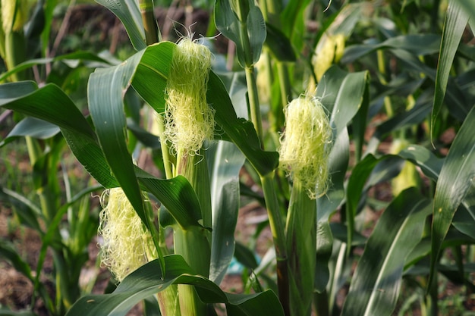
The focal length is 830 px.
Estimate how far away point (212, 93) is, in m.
0.952
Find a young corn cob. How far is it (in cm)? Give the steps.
Location: (189, 98)
Endpoints: (187, 151), (190, 39)
Size in the image = √((190 - 187)² + (151 - 39)²) = 112 px
Real size ≈ 12.4 cm
Distance from the camera = focal length × real size / size in the image = 830 × 12.4 / 112 = 91.9 cm
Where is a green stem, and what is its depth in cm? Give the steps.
Location: (254, 101)
Endpoints: (249, 67), (261, 146)
Size in the image = √((261 - 249)² + (146 - 67)²) = 80 px
Real size ≈ 9.9 cm
Distance from the camera = focal length × real size / size in the image = 830 × 9.9 / 80 = 102.7 cm
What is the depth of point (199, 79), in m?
0.915
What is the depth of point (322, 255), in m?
1.165
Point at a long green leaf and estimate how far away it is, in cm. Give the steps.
Location: (114, 124)
Endpoints: (105, 68), (143, 221)
Size in the image = √((143 - 105)² + (221 - 68)²) = 158 px
Real size ≈ 15.3 cm
Distance from the camera = focal length × real size / size in the image = 830 × 15.3 / 158 = 80.4 cm
